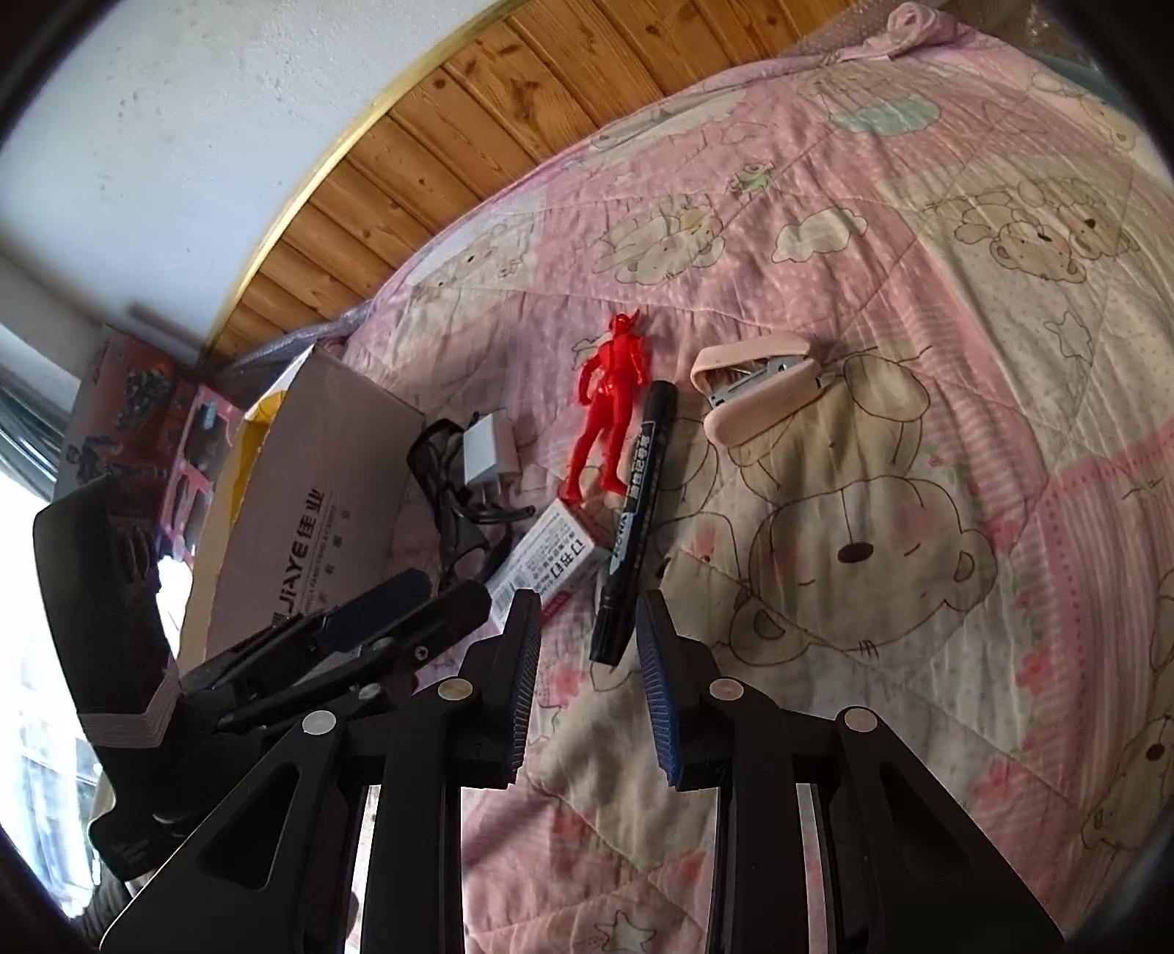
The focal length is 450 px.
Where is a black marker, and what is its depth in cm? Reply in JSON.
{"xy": [617, 601], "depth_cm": 18.8}
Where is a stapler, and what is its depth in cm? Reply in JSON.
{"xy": [756, 382], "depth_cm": 18.1}
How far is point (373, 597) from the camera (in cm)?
17.8
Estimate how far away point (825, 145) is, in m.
0.232
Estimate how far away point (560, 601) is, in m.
0.210
